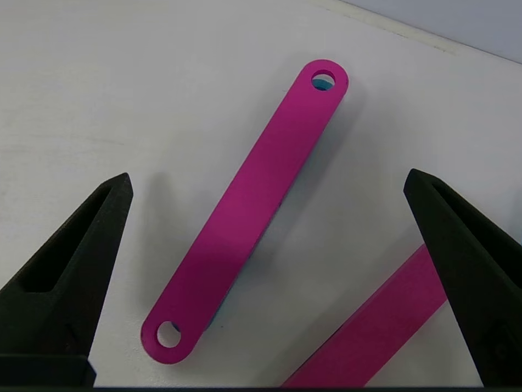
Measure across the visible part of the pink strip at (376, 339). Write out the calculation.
Physical size ≈ 1.9 cm
Edges: (352, 315), (392, 355)
Size in the image = √((392 - 352)² + (355 - 315)²) = 57 px
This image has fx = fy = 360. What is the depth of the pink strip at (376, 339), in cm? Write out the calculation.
Depth = focal length × physical size / size in the image = 360 × 1.9 / 57 = 12.0 cm
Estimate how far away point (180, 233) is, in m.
0.147
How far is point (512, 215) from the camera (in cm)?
13.9
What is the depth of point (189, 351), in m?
0.126
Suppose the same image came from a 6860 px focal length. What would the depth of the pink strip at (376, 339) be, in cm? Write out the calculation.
Depth = focal length × physical size / size in the image = 6860 × 1.9 / 57 = 228.7 cm
